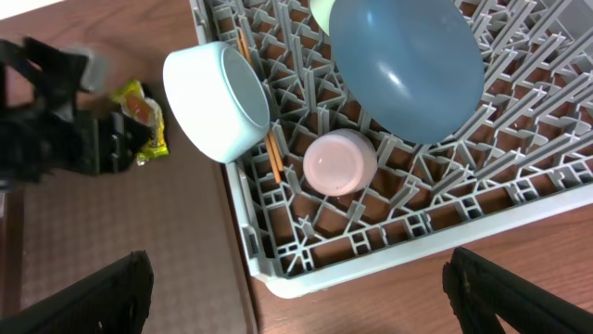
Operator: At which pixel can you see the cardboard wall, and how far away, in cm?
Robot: can't see any cardboard wall
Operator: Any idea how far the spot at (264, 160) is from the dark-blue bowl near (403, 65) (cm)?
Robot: 20.2 centimeters
